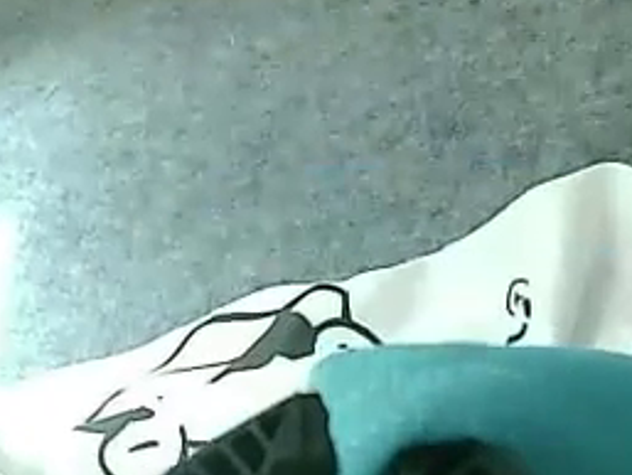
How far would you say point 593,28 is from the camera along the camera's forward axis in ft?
1.289

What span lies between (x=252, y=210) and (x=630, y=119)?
0.148 meters

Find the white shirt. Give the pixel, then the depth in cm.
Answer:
(434, 316), 33.9 cm

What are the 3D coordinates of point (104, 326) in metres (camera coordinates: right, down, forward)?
(-0.080, 0.034, 0.432)

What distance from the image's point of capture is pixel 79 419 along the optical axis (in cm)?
37.6

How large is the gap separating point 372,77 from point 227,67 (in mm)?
79

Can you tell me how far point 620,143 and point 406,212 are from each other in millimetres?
78

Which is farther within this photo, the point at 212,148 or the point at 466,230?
the point at 212,148

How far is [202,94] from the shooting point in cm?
48.5

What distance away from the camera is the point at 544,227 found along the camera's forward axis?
1.049 feet

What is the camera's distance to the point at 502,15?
0.420 metres

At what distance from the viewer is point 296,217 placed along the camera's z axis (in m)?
0.415

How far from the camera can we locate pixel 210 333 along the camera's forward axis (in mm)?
371

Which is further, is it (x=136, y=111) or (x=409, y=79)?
(x=136, y=111)

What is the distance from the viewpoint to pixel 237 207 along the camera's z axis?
0.433m

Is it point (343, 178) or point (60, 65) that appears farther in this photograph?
point (60, 65)

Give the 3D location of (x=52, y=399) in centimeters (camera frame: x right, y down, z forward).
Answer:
(-9.2, 5.7, 39.9)
